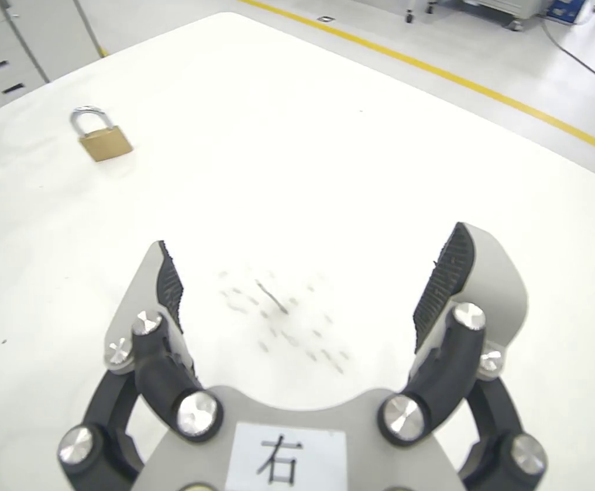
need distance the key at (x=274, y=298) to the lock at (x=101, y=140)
26.4 cm
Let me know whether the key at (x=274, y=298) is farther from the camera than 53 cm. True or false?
False
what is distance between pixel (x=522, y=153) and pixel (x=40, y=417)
50.3 cm
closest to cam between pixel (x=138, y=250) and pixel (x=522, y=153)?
Pixel (x=138, y=250)
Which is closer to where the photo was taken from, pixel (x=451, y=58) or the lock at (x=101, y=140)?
The lock at (x=101, y=140)
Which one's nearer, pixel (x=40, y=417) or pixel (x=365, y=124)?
Pixel (x=40, y=417)
